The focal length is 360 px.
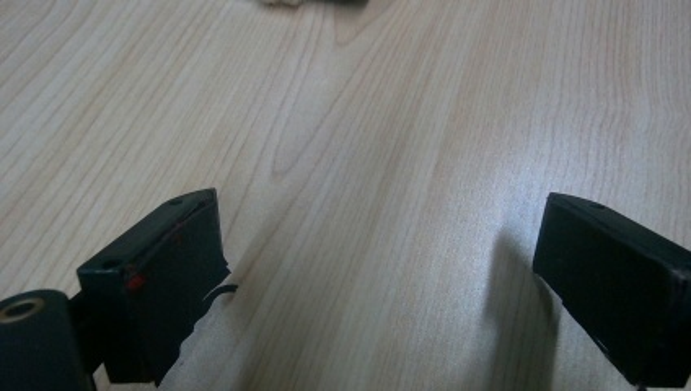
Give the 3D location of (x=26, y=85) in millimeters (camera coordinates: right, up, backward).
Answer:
(-123, 43, -136)

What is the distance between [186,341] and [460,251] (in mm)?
81

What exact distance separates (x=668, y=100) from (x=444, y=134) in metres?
0.080

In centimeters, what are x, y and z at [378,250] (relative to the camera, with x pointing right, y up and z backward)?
(1.0, -1.6, -10.5)

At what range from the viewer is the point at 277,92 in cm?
12.9

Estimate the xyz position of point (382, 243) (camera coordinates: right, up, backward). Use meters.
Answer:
(0.011, -0.014, -0.106)

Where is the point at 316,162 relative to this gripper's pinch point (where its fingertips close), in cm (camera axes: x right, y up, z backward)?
(-1.9, 1.9, -0.4)

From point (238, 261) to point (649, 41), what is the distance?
0.551 feet

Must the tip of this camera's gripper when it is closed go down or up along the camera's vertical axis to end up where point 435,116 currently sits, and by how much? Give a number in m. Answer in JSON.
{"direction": "up", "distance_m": 0.035}

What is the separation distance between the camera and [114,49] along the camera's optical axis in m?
0.142

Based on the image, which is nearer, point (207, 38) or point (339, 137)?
point (339, 137)

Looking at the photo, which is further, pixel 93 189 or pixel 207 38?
pixel 207 38

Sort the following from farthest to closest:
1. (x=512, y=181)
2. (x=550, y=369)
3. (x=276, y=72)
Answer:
(x=276, y=72)
(x=512, y=181)
(x=550, y=369)

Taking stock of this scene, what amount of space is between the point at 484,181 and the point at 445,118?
0.026 m

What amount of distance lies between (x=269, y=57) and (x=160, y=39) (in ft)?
0.155

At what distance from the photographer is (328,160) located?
4.62 inches

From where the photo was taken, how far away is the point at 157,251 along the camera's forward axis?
66mm

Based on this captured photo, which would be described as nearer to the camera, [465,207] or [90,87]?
[465,207]

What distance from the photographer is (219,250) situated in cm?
8.7

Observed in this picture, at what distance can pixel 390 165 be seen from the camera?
116 millimetres

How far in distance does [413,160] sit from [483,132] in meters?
0.026

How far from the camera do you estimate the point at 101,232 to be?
4.36 inches

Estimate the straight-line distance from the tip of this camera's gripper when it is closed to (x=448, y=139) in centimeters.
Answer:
3.7

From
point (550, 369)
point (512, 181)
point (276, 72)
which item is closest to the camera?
point (550, 369)

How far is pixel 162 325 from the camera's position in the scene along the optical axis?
0.068 metres

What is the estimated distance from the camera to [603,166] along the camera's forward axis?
0.113 meters

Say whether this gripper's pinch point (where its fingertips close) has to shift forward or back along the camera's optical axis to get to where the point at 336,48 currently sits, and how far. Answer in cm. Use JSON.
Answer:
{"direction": "forward", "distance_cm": 2.3}
